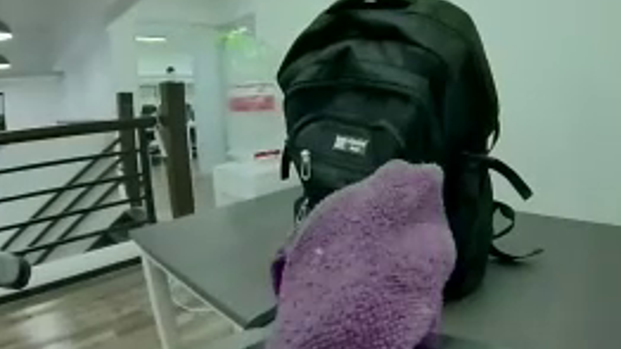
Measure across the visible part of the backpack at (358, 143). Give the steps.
True span ≈ 32.6 cm
Edge pixels: (285, 143), (494, 143)
Apparent span = 494 - 285 = 209 px
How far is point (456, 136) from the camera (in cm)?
49.1
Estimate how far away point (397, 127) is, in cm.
44.8
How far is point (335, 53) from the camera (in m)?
0.507
